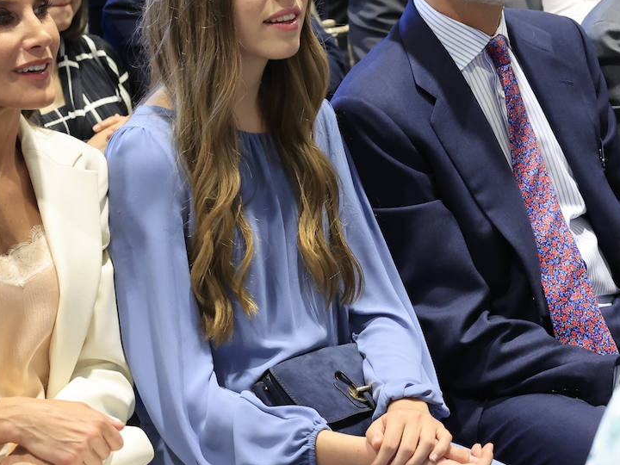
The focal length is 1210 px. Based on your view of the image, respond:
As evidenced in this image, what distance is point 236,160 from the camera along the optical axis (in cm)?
221

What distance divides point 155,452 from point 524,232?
840 mm

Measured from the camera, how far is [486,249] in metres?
2.42

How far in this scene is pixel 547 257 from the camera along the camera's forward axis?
2454 millimetres

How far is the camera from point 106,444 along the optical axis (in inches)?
74.4

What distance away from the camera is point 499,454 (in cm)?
230

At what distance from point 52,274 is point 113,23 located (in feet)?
5.33

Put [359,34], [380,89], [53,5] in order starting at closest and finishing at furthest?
[380,89] < [53,5] < [359,34]

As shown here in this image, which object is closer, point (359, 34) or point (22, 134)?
point (22, 134)

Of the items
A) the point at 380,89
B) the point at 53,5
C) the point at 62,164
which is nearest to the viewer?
the point at 62,164

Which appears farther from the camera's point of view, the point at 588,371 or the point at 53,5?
the point at 53,5

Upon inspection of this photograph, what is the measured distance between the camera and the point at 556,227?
249 cm

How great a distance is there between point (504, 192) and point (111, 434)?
973 millimetres

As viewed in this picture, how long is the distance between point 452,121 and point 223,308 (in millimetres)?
671

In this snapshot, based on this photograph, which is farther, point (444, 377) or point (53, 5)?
point (53, 5)

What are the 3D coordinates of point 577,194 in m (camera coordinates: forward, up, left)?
(2.61, 0.08, -0.57)

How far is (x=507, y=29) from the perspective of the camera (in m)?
2.72

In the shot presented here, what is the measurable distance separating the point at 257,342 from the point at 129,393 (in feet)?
0.79

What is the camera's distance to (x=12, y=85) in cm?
204

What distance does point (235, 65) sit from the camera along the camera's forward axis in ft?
7.30

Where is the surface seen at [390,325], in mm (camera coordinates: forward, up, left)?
(2269, -172, -149)

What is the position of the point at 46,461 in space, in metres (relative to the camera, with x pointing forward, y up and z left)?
(1.86, -0.35, 0.40)

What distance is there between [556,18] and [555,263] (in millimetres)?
665
